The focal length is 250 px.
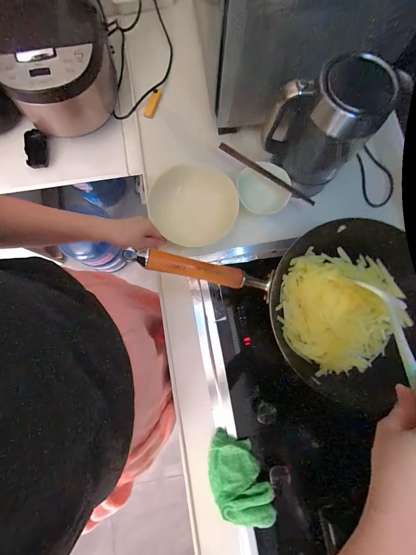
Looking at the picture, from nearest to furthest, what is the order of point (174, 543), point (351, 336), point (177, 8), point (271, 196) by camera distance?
point (351, 336) < point (271, 196) < point (177, 8) < point (174, 543)

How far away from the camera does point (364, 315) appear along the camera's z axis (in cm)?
47.5

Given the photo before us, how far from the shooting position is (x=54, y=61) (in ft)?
1.492

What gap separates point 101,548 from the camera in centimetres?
102.5

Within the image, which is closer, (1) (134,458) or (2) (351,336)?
(1) (134,458)

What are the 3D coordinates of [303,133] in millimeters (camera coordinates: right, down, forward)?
(184, -279, 474)

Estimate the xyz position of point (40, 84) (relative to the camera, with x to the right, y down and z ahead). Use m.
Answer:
(-0.329, -0.379, 0.464)

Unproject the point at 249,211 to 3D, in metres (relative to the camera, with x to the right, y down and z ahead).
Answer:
(0.095, -0.153, 0.566)

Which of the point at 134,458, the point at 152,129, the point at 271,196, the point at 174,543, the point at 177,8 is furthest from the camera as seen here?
the point at 174,543

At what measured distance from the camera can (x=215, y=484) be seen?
48.4 cm

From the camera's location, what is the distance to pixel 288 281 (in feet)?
1.546

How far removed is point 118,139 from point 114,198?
0.156 m

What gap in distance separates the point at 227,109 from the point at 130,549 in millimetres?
1610

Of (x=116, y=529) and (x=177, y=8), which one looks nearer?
(x=177, y=8)

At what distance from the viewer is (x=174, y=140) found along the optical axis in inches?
25.42

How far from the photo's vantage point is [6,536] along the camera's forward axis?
0.235 meters

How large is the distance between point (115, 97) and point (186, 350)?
2.607ft

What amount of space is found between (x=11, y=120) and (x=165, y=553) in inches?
62.00

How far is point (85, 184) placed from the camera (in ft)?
2.174

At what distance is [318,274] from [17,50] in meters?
0.726

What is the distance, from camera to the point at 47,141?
603 mm

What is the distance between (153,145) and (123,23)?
0.438 metres

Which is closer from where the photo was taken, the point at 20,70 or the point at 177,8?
the point at 20,70
